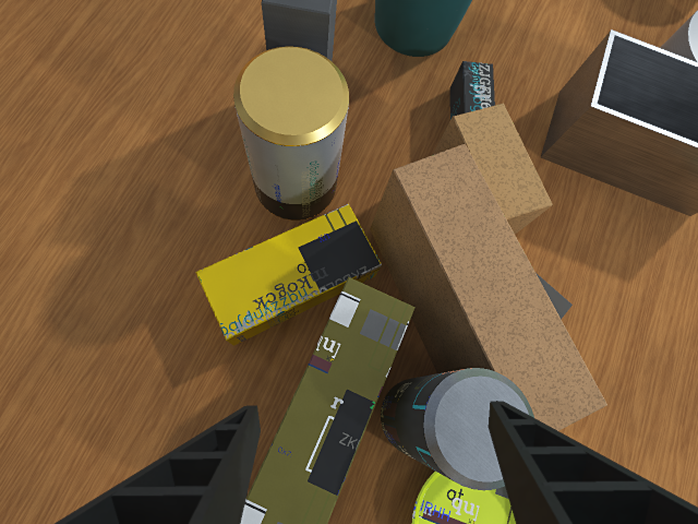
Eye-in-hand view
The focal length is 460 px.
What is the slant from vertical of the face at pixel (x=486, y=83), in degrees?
90
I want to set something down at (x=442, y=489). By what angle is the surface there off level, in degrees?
0
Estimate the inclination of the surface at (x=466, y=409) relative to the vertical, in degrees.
90
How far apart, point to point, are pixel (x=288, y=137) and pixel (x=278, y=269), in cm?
10
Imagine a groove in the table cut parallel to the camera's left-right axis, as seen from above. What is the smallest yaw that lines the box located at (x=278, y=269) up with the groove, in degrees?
27
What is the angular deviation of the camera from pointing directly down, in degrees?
17
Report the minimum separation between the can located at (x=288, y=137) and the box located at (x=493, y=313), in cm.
4
